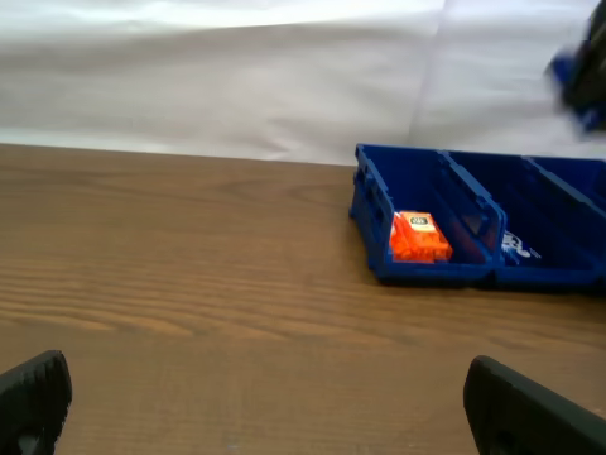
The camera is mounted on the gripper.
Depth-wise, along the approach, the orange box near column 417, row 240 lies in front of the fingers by 272 millimetres.
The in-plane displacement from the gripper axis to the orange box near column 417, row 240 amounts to 130 millimetres right and 105 millimetres down.
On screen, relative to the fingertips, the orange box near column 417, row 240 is higher.
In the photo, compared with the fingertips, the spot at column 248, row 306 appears higher.
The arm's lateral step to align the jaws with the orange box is 130 millimetres right.
